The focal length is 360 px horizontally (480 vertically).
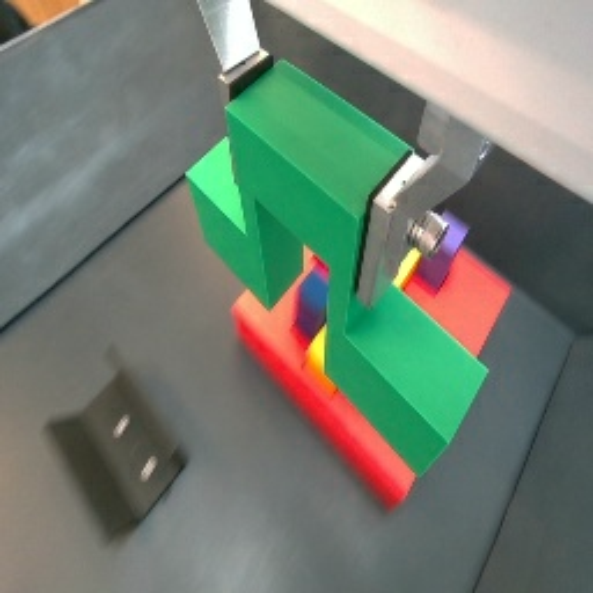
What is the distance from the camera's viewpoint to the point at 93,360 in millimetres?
436

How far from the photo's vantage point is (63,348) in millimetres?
442

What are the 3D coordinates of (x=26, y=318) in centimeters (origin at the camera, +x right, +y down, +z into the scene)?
(-33.7, 2.1, 45.8)

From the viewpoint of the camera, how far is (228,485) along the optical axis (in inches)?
14.98

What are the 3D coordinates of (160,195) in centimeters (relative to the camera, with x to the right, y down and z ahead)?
(-19.6, -11.5, 54.9)

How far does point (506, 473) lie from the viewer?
1.272 feet

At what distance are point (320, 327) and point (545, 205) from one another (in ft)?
0.948

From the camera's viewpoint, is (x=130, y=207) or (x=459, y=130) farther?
(x=130, y=207)

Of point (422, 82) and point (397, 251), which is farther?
point (397, 251)

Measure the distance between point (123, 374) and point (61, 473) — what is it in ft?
0.351

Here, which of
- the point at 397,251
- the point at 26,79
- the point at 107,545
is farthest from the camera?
the point at 26,79

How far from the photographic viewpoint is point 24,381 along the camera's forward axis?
42.4cm

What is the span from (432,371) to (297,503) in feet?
0.890

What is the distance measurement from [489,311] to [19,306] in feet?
1.884

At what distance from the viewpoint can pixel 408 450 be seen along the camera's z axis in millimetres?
162

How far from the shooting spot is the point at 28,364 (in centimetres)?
43.2

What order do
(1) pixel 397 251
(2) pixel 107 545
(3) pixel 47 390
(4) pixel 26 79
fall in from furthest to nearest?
(4) pixel 26 79
(3) pixel 47 390
(2) pixel 107 545
(1) pixel 397 251

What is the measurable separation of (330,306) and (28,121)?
1.617 feet

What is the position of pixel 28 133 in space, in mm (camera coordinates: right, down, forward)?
(-331, -155, 454)

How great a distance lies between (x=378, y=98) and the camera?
50.8cm

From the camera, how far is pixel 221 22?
12.6 centimetres

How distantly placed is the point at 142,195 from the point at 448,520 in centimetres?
50.2

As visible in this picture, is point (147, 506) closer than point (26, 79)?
Yes
